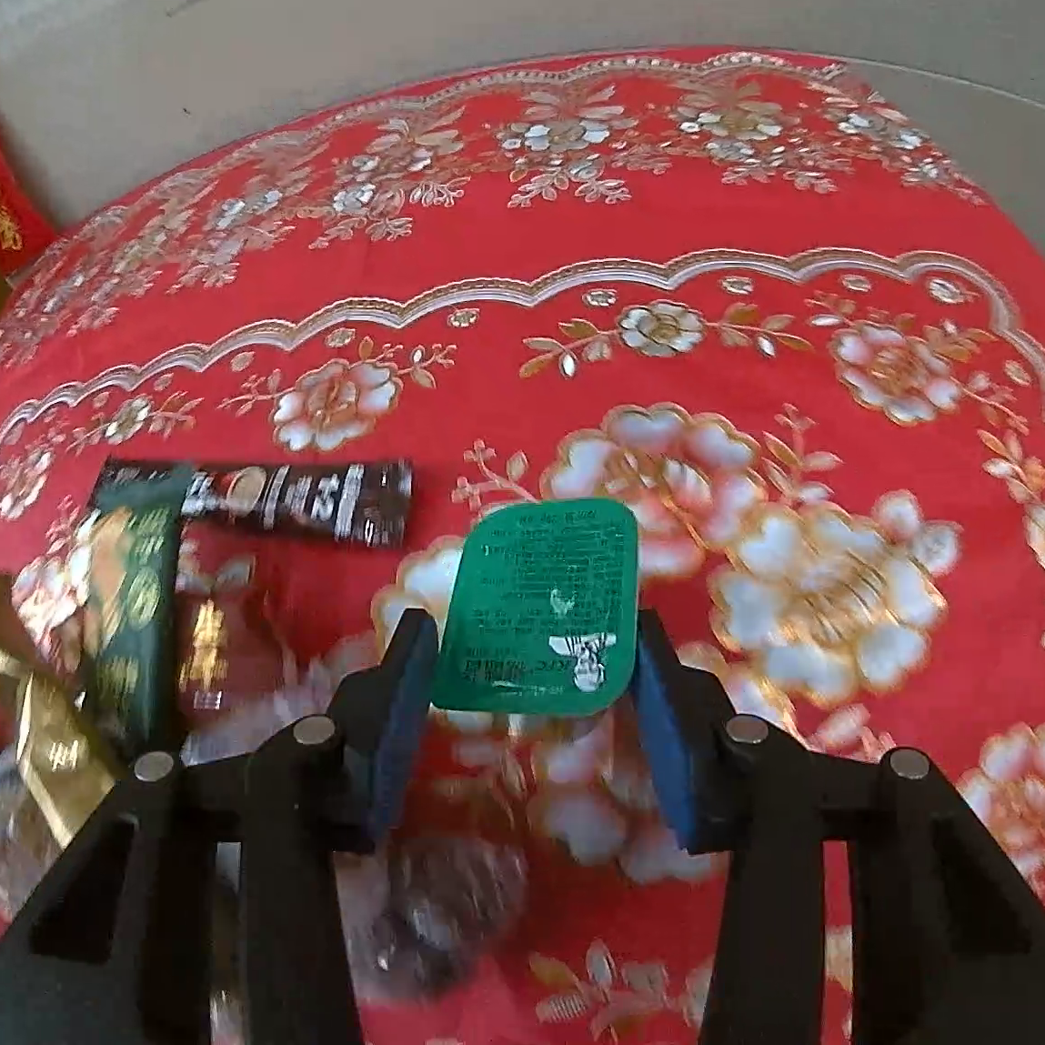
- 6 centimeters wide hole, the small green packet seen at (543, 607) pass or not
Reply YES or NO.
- YES
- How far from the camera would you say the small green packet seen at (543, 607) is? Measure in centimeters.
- roughly 10.9 centimeters
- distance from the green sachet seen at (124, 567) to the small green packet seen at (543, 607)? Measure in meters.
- roughly 0.117 meters
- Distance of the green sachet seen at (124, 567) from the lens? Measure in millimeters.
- roughly 125 millimeters
